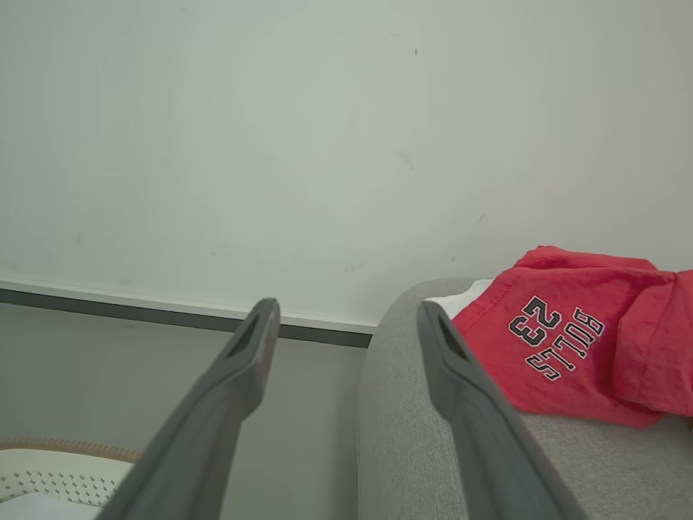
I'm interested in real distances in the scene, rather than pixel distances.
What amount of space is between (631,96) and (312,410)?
0.764 meters

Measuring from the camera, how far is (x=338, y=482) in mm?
531

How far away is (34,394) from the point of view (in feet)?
1.988

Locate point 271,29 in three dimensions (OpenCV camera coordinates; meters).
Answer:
(-0.113, -0.347, 0.551)

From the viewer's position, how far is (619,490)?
0.199 meters

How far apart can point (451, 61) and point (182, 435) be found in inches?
24.68

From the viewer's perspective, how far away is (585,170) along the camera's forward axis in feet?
2.018

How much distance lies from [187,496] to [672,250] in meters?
0.918

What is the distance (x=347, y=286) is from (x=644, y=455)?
1.877ft

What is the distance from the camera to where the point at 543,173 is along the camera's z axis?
622 millimetres

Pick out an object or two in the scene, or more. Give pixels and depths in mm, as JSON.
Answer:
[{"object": "seat", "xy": [411, 433], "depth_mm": 290}, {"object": "basket", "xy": [22, 469], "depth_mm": 383}, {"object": "clothing", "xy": [613, 347], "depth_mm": 234}]

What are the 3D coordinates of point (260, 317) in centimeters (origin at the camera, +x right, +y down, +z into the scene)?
(-2.5, 1.6, 9.9)

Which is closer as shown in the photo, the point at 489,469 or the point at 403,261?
the point at 489,469

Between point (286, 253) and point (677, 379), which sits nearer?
point (677, 379)

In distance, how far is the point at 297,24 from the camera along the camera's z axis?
0.547 metres

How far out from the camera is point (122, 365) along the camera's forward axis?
2.263 feet

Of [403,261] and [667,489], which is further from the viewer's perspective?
[403,261]

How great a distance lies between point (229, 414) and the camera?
7.5 centimetres
